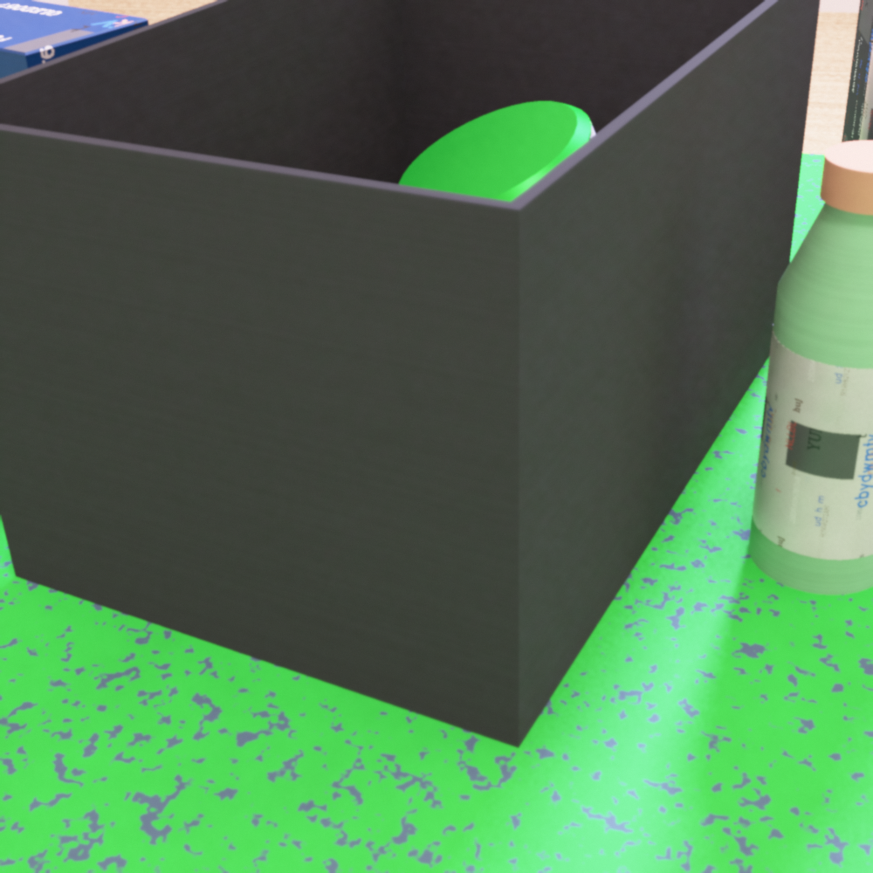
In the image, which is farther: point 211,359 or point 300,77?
point 300,77

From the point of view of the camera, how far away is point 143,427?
0.399 m

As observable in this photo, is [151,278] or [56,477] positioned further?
[56,477]

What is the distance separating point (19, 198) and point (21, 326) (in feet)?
0.146

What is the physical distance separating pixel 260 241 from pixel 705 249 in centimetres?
18.3

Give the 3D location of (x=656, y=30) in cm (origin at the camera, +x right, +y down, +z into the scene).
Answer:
(9.6, -17.8, 56.9)

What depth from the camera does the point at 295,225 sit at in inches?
13.16

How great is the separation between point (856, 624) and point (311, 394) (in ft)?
0.668

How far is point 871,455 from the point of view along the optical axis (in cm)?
41.8

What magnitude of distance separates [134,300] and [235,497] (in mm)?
66

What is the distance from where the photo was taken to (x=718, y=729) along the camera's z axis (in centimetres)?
39.3

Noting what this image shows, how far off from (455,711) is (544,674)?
0.096 ft

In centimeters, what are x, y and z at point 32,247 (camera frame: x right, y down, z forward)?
(-11.9, -5.6, 38.4)

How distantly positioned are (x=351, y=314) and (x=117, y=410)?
3.97 inches

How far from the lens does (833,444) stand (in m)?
0.417

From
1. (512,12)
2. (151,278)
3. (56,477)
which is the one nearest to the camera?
(151,278)

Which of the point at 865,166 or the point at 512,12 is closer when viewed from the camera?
the point at 865,166

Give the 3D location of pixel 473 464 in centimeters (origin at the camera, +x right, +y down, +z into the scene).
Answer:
(1.0, 0.8, 34.4)

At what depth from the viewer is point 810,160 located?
82.7 centimetres

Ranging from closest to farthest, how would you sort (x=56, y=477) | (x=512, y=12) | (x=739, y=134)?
(x=56, y=477) < (x=739, y=134) < (x=512, y=12)

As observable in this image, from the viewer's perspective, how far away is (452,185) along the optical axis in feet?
1.652

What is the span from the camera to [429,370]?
336mm

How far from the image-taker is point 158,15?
511.1 centimetres
